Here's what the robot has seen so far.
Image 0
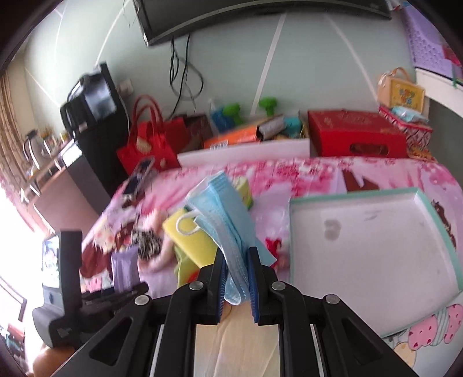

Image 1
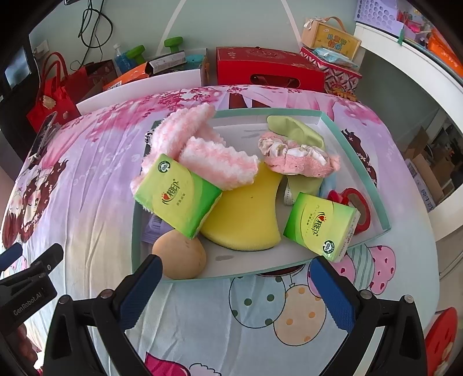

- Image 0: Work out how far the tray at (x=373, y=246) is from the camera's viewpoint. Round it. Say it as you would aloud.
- twenty-one centimetres
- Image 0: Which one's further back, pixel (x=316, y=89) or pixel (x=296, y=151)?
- pixel (x=316, y=89)
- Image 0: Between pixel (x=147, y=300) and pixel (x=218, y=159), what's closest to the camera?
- pixel (x=147, y=300)
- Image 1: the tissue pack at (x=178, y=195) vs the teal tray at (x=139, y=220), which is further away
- the teal tray
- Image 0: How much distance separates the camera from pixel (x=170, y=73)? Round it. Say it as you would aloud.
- fifty-nine centimetres
